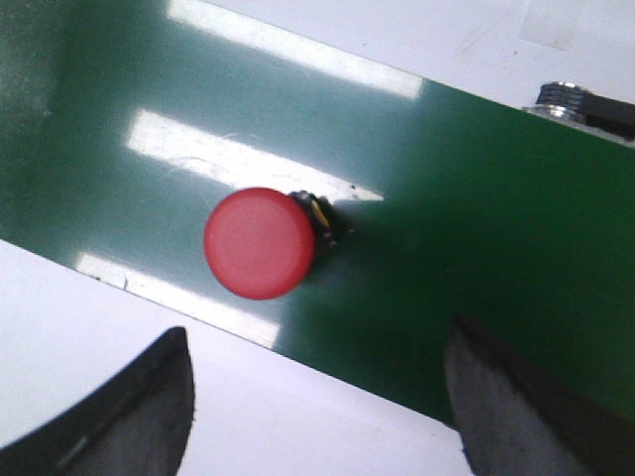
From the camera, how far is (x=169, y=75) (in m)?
0.24

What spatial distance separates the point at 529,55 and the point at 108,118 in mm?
236

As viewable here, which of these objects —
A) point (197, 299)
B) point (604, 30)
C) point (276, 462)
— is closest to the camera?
point (197, 299)

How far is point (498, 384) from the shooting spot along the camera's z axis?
0.284 feet

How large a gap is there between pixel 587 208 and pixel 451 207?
5.9 cm

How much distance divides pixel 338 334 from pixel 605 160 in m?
0.14

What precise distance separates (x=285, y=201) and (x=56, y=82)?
0.16 metres

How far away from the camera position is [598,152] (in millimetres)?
218

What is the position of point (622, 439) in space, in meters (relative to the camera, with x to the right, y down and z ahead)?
(0.042, 0.029, 0.067)

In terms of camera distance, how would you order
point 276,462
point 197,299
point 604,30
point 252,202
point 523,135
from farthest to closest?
1. point 276,462
2. point 604,30
3. point 197,299
4. point 523,135
5. point 252,202

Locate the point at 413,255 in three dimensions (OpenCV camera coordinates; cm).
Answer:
(4.7, 1.4, 23.0)

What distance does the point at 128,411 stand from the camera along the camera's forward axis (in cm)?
7.9

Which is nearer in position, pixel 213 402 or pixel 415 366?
pixel 415 366

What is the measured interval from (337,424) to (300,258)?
191 mm

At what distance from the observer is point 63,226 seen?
0.816 feet

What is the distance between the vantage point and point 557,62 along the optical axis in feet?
0.93

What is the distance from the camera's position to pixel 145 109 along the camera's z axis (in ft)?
0.80

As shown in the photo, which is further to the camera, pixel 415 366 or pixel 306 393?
pixel 306 393

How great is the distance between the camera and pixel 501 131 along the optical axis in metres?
0.22

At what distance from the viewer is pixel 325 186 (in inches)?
9.25

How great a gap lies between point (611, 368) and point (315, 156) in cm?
16.5

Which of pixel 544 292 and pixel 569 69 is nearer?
pixel 544 292

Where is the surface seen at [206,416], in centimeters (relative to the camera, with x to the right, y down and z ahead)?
(-7.0, 12.3, 31.8)
